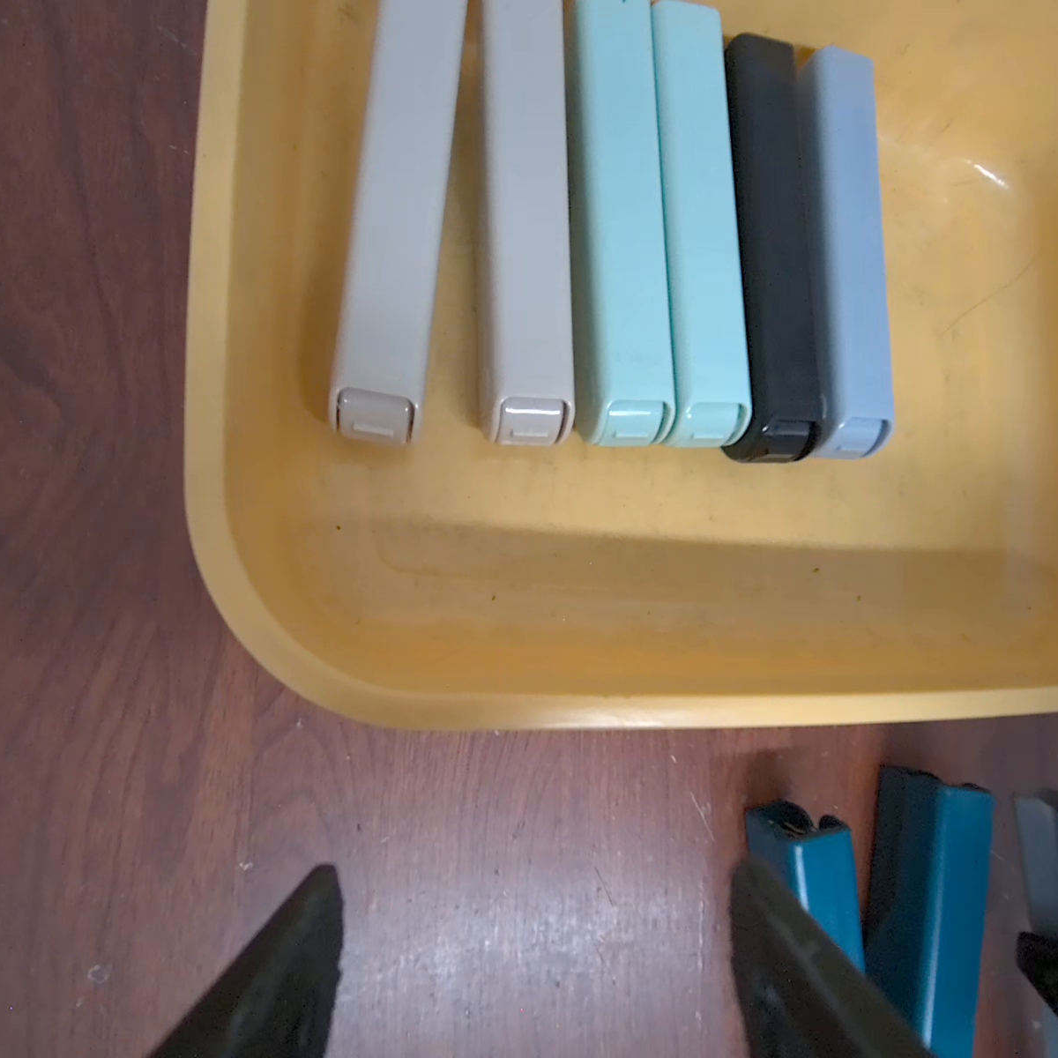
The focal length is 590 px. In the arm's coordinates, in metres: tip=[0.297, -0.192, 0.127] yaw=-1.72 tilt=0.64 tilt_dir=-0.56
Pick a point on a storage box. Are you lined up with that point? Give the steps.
Storage box: pixel (1010, 567)
Going straight down, the gripper lands at: (452, 730)
Gap right in the picture ≈ 0.257 m
Gap up in the picture ≈ 0.055 m
Picture right, in the arm's axes = (cos(yaw), sin(yaw)) = (cos(-1.72), sin(-1.72)) = (-0.149, -0.989)
Picture up, in the arm's axes = (-sin(yaw), cos(yaw)) = (0.989, -0.149)
Move = gap right × picture right + gap up × picture up = 0.257 × (-0.149, -0.989) + 0.055 × (0.989, -0.149) = (0.016, -0.262) m
Goal = tip + move = (0.297, -0.192) + (0.016, -0.262) = (0.313, -0.454) m
Distance to move = √(0.016² + (-0.262)²) = 0.262 m
Lined up (within 0.02 m)? 0.262 ≥ 0.02, so no
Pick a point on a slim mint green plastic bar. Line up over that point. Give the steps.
Slim mint green plastic bar: pixel (622, 332)
Going straight down, the gripper lands at: (452, 730)
Gap right in the picture ≈ 0.048 m
Gap up in the picture ≈ 0.122 m
Picture right, in the arm's axes = (cos(yaw), sin(yaw)) = (cos(-1.72), sin(-1.72)) = (-0.149, -0.989)
Picture up, in the arm's axes = (-sin(yaw), cos(yaw)) = (0.989, -0.149)
Move = gap right × picture right + gap up × picture up = 0.048 × (-0.149, -0.989) + 0.122 × (0.989, -0.149) = (0.114, -0.066) m
Goal = tip + move = (0.297, -0.192) + (0.114, -0.066) = (0.411, -0.258) m
Distance to move = √(0.114² + (-0.066)²) = 0.132 m
Already lined up (within 0.02 m)? 0.132 ≥ 0.02, so no
